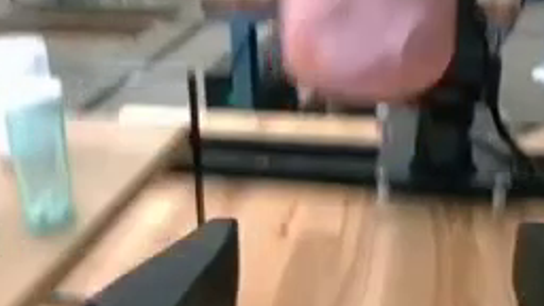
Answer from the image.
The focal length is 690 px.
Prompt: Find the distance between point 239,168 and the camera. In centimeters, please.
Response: 69.6

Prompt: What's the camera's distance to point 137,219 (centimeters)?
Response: 62.6

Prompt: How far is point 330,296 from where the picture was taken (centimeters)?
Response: 50.4

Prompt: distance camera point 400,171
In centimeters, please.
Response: 64.5

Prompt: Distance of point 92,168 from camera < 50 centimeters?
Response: Yes.

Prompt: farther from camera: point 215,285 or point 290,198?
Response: point 290,198

